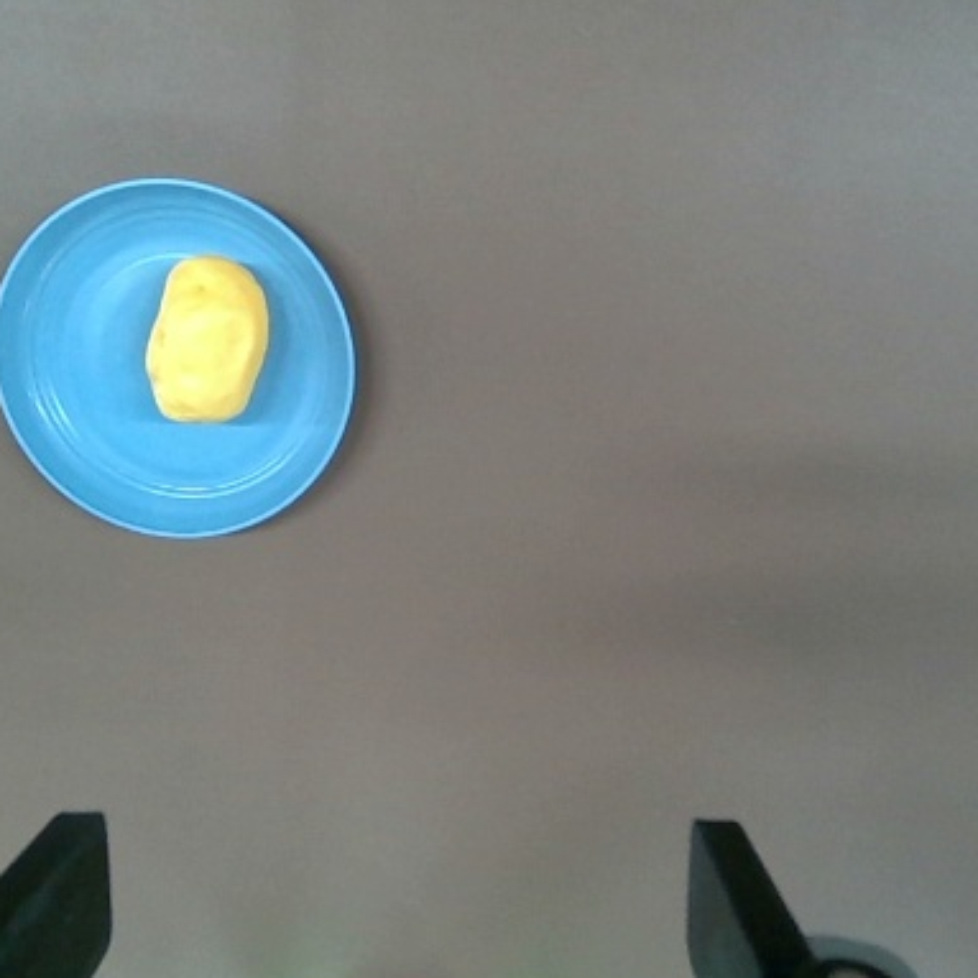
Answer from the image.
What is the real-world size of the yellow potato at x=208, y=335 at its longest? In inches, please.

3.4

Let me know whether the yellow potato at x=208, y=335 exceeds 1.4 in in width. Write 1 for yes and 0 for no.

1

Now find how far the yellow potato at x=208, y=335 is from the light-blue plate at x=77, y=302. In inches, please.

3.8

